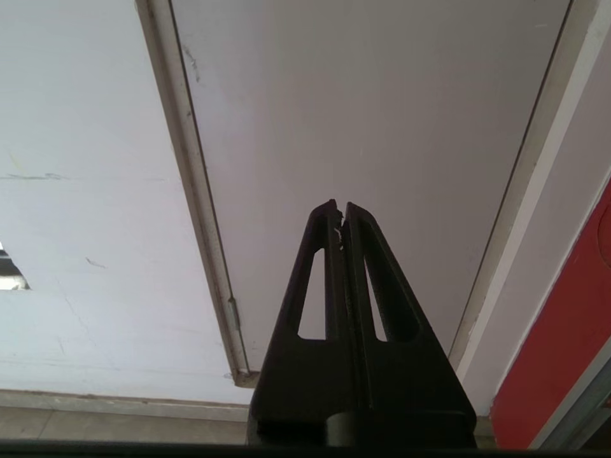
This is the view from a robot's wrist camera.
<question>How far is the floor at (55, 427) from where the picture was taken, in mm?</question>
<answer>Around 1209mm.</answer>
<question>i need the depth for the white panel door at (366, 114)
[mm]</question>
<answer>613mm, roughly.</answer>
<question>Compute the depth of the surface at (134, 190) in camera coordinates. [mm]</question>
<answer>Around 702mm.</answer>
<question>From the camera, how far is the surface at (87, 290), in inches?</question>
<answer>Roughly 34.8in from the viewpoint.</answer>
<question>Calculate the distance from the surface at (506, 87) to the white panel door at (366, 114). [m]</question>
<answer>I'd say 0.194m.</answer>
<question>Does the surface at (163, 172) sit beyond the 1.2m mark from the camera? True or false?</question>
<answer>false</answer>
